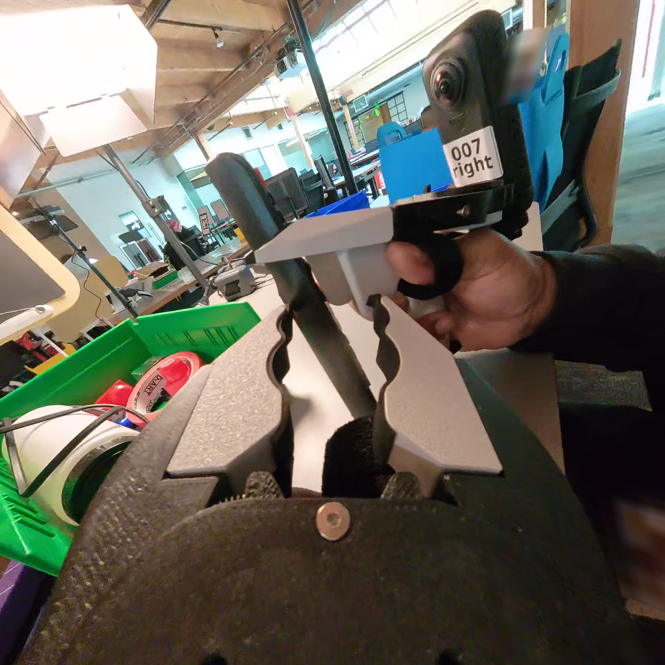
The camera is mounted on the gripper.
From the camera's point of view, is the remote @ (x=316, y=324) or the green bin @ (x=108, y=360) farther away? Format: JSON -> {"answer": "green bin"}
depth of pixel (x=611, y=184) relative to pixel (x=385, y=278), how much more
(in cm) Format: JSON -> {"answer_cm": 99.3}
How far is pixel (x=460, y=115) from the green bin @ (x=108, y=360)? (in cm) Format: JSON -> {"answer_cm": 49.4}
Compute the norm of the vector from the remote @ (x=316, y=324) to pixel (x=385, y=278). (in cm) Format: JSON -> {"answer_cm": 4.5}
